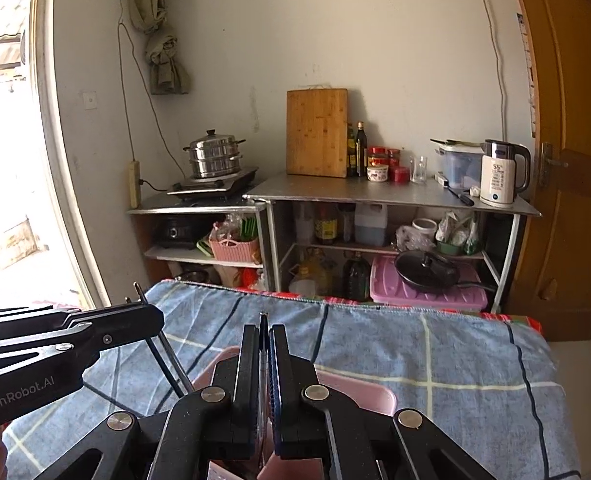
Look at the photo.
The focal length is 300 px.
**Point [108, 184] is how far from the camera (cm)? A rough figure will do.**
118 cm

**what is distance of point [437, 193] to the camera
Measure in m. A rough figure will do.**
1.12 m

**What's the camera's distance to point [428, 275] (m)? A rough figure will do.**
1.15 m

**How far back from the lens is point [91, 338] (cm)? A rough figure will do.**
10 cm

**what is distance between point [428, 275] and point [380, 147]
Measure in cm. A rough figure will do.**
65 cm

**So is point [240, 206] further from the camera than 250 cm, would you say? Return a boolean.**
false

